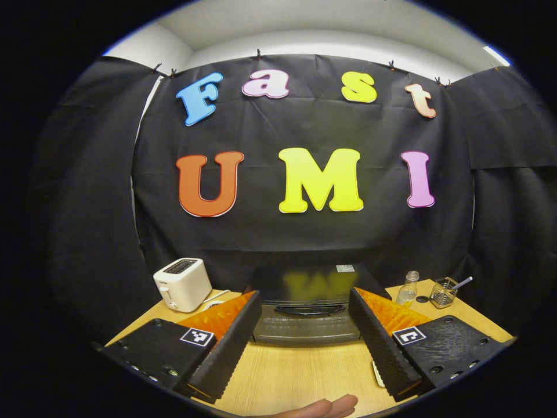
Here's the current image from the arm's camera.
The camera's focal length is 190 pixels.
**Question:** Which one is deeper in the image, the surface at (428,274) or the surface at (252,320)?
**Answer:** The surface at (428,274)

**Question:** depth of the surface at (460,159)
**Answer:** Approximately 54.1 centimetres

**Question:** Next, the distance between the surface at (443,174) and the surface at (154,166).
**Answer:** Approximately 134.3 centimetres

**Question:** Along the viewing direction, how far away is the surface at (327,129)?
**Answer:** Approximately 70.4 centimetres

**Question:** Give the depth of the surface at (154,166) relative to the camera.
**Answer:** Approximately 70.0 centimetres

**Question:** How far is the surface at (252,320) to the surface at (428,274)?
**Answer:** Approximately 92.2 centimetres

